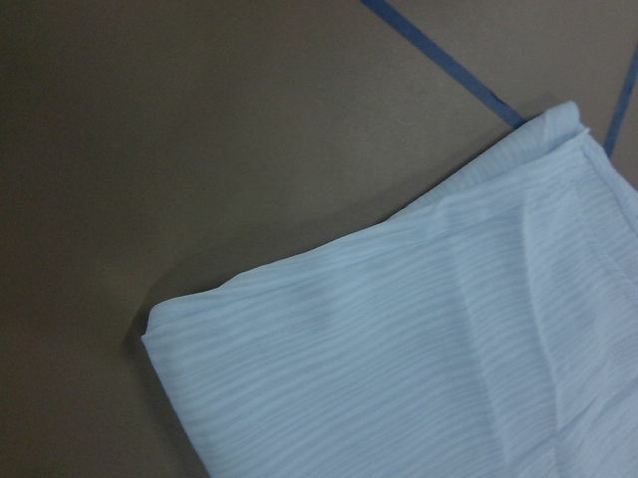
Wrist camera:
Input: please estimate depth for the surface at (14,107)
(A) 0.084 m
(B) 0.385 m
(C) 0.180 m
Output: (C)
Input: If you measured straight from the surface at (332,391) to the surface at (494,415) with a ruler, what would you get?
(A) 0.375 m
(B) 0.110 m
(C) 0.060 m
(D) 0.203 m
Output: (B)
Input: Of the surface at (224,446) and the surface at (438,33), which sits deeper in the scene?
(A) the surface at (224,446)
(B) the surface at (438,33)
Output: (B)
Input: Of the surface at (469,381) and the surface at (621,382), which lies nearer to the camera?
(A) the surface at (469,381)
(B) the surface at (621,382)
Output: (A)
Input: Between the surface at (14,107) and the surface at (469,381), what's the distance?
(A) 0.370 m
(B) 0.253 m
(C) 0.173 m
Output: (B)
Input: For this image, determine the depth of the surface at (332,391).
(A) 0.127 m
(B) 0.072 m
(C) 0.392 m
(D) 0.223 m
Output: (D)
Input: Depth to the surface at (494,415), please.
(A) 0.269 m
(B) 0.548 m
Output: (A)
